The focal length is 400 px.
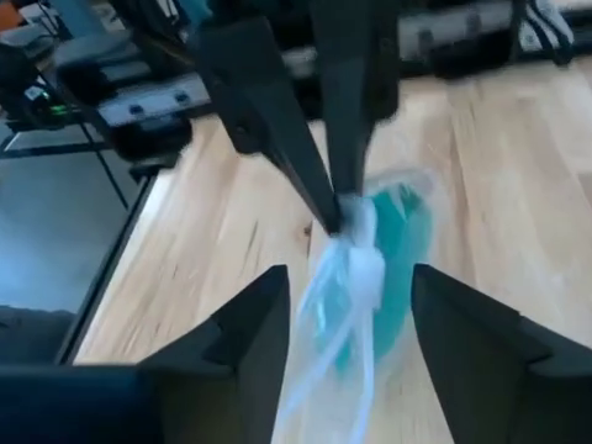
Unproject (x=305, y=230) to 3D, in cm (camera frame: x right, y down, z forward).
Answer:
(0.8, 0.7, 34.8)

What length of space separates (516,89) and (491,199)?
15.0 centimetres

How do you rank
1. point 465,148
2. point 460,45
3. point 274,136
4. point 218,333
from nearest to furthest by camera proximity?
point 218,333, point 274,136, point 460,45, point 465,148

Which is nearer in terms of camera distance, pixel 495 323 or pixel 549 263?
pixel 495 323

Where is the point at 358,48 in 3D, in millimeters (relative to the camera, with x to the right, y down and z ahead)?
(20, -55, 125)

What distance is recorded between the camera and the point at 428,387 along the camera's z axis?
0.245m

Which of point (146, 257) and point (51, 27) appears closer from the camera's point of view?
point (146, 257)

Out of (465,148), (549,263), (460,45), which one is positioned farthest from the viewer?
(465,148)

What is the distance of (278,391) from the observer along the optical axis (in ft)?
0.288

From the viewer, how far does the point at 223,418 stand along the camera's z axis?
0.172 feet

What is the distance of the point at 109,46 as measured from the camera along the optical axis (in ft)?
0.527

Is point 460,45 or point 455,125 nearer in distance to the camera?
point 460,45

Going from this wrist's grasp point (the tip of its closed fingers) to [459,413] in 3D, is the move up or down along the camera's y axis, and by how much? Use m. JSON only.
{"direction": "down", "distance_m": 0.021}

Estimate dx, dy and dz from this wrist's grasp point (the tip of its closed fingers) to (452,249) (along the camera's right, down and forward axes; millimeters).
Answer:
(103, 3, 191)

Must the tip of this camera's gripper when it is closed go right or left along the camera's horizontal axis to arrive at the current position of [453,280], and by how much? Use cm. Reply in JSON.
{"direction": "right", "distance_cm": 2.1}

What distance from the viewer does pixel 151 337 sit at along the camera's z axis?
320 millimetres

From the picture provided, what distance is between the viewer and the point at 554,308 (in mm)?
253

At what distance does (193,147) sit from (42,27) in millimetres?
1845

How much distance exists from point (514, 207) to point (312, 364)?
0.199 metres

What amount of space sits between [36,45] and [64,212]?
720 mm

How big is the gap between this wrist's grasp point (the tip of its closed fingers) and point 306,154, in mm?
41

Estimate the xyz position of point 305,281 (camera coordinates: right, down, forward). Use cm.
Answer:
(0.8, 4.7, 31.6)

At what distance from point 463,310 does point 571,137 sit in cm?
34.7

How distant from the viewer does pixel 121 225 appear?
0.413 meters

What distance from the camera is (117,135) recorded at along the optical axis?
17.7 centimetres

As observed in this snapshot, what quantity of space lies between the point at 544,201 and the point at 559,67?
0.186m

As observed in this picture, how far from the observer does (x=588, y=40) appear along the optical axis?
0.387m
